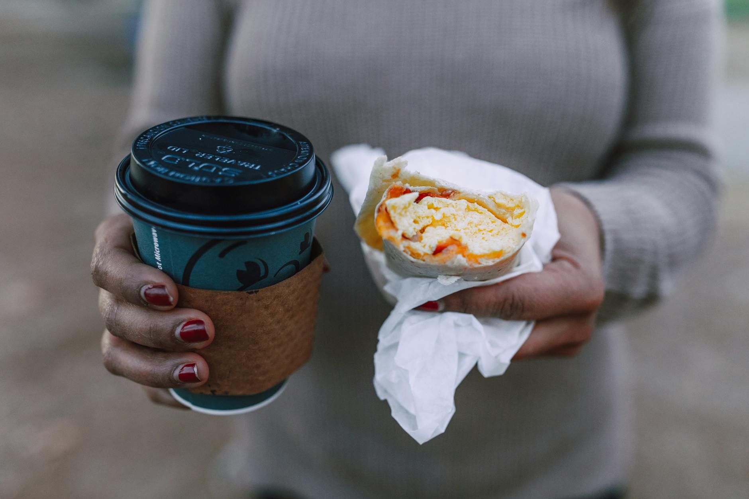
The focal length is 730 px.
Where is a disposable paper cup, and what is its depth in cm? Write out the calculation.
Pixel: (222, 210)
Endpoints: (213, 116), (245, 410)
Size in pixels = √((245 − 213)² + (410 − 116)²) = 296 px
Physical size ≈ 11.7 cm
Distance = focal length × physical size ÷ size in pixels = 730 × 11.7 ÷ 296 = 28.9 cm
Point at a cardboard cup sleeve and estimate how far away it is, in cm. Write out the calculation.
Pixel: (257, 330)
Endpoints: (190, 390), (322, 269)
Size in pixels = √((322 − 190)² + (390 − 269)²) = 179 px
Physical size ≈ 7.8 cm
Distance = focal length × physical size ÷ size in pixels = 730 × 7.8 ÷ 179 = 31.8 cm
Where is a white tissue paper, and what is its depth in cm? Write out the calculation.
Pixel: (440, 335)
Endpoints: (427, 441), (451, 153)
Size in pixels = √((451 − 427)² + (441 − 153)²) = 289 px
Physical size ≈ 12.8 cm
Distance = focal length × physical size ÷ size in pixels = 730 × 12.8 ÷ 289 = 32.3 cm
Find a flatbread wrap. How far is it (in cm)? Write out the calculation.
Pixel: (441, 225)
Endpoints: (361, 207), (525, 241)
Size in pixels = √((525 − 361)² + (241 − 207)²) = 167 px
Physical size ≈ 6.9 cm
Distance = focal length × physical size ÷ size in pixels = 730 × 6.9 ÷ 167 = 30.2 cm
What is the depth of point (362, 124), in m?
0.415
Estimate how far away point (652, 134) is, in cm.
41.6
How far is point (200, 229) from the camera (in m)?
0.271
